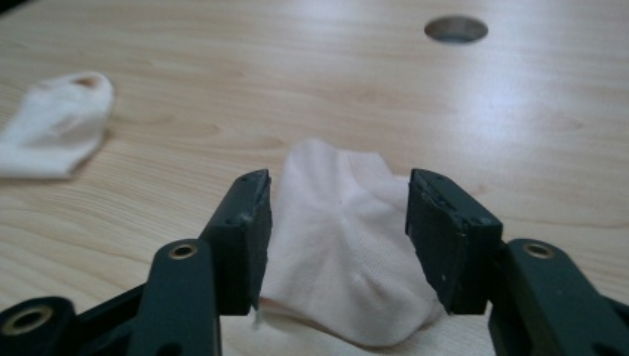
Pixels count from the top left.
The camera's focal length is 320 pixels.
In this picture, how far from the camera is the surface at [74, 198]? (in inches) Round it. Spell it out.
eight inches

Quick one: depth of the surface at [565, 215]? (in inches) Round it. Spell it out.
six inches

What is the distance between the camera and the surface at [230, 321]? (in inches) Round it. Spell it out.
five inches

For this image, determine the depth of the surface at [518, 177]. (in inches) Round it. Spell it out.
seven inches

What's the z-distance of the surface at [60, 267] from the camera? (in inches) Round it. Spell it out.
seven inches

